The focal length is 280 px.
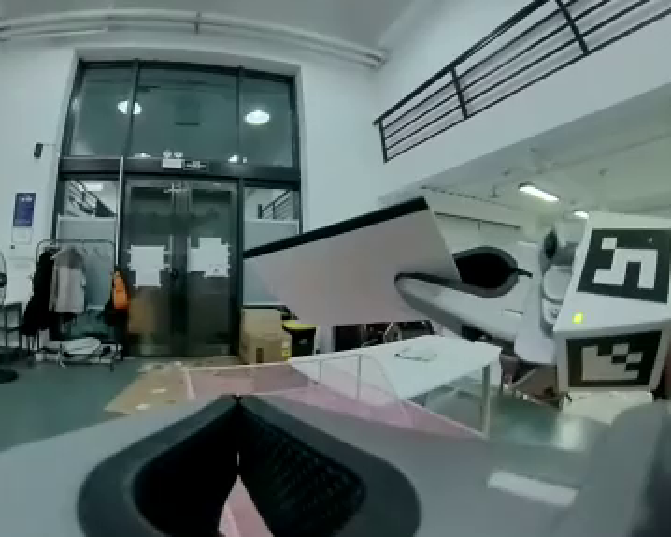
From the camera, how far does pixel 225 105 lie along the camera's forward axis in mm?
3559

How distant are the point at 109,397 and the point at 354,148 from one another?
176.71 inches

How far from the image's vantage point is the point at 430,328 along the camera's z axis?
3.440 m

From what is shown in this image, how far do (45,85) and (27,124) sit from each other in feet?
2.149

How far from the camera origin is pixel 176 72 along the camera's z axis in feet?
10.398

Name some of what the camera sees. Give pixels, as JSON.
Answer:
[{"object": "notebook", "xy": [359, 274]}]

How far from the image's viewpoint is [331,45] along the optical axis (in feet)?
12.592

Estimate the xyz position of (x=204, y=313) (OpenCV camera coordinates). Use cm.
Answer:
(-167.3, 61.6, 336.9)

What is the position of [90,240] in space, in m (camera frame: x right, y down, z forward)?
(-2.949, -0.336, 2.540)

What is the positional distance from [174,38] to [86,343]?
177.26 inches

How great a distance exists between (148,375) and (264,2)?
5183mm

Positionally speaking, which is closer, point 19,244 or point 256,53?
point 19,244

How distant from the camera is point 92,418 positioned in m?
1.433

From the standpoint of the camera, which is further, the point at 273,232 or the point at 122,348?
the point at 273,232

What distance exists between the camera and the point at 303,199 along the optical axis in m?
3.969

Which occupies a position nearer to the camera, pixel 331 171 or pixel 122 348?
pixel 122 348

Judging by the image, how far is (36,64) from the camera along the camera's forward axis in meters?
1.799

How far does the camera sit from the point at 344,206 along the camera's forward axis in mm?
4128
